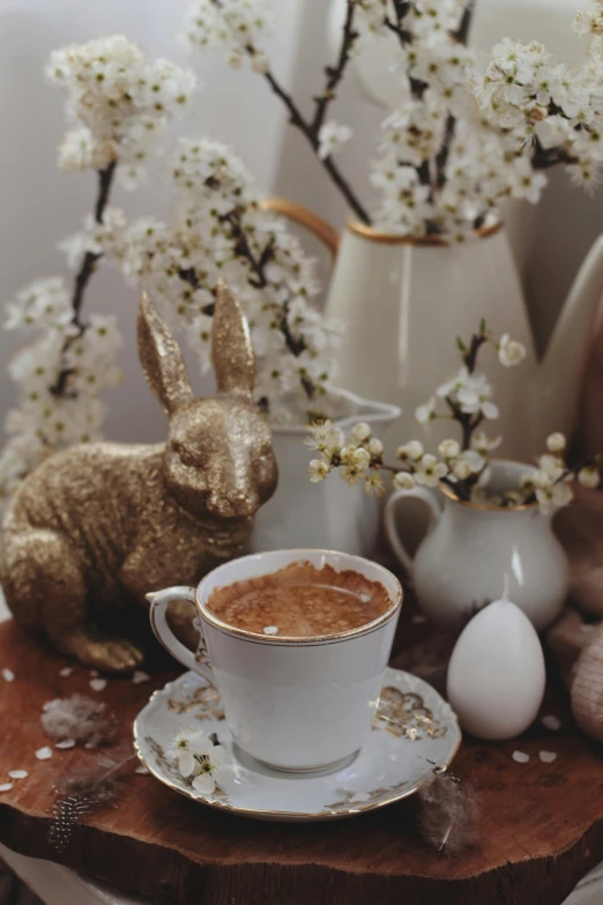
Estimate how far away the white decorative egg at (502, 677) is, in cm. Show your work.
Opposite edges: (497, 600), (497, 741)
True size ≈ 8.9 cm
Apparent size = 741 - 600 = 141 px
Focal length ≈ 1030 px
Depth = focal length * true size / apparent size = 1030 * 8.9 / 141 = 65.0 cm
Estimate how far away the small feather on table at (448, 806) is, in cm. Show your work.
Opposite edges: (448, 773), (448, 854)
True size ≈ 4.5 cm
Apparent size = 854 - 773 = 81 px
Depth = focal length * true size / apparent size = 1030 * 4.5 / 81 = 57.2 cm
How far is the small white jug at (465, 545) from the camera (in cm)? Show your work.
Opposite edges: (390, 545), (561, 545)
True size ≈ 12.1 cm
Apparent size = 561 - 390 = 171 px
Depth = focal length * true size / apparent size = 1030 * 12.1 / 171 = 72.9 cm
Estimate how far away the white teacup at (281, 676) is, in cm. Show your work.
Opposite edges: (146, 597), (401, 597)
True size ≈ 14.4 cm
Apparent size = 401 - 146 = 255 px
Depth = focal length * true size / apparent size = 1030 * 14.4 / 255 = 58.2 cm
